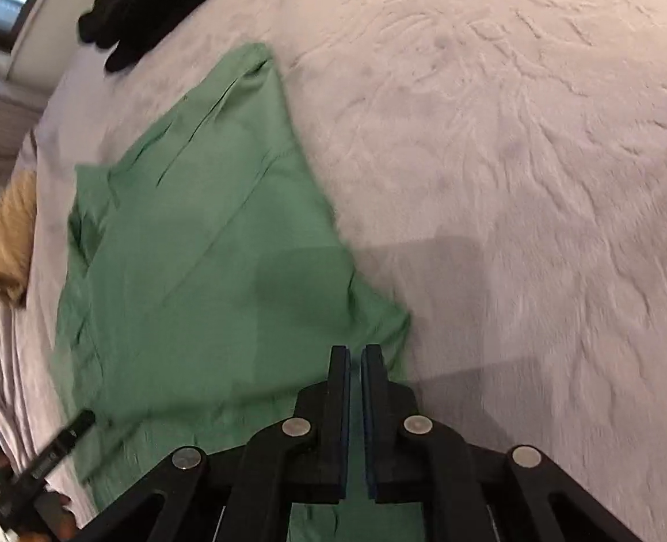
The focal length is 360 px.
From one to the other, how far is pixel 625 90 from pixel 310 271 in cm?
15.6

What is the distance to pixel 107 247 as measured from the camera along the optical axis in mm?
296

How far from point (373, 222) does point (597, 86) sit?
0.366 ft

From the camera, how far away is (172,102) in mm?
266

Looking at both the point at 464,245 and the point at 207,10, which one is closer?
the point at 464,245

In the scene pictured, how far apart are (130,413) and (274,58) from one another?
298mm

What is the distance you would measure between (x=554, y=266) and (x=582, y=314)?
0.79 inches

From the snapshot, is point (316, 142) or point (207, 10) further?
point (207, 10)

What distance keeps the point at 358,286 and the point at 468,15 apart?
140 millimetres

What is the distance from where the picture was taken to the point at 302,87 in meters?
0.182

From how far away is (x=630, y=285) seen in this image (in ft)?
0.284

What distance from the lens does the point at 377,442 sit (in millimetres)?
76

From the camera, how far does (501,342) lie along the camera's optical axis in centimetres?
11.6

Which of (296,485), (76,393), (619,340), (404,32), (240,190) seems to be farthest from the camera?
(76,393)

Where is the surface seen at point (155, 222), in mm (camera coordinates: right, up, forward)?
(-140, 37, 251)

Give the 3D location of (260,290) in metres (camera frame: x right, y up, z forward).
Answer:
(-0.038, -0.010, 0.182)

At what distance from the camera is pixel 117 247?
0.284m

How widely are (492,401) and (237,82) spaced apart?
0.236 m

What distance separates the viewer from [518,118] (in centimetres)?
11.8

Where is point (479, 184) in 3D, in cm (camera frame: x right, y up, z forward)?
(5.6, 3.3, 12.6)

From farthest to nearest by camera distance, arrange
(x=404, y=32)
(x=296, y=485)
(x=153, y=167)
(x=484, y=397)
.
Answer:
(x=153, y=167), (x=404, y=32), (x=484, y=397), (x=296, y=485)

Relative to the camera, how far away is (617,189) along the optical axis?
91 mm

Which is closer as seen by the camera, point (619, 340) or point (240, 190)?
point (619, 340)
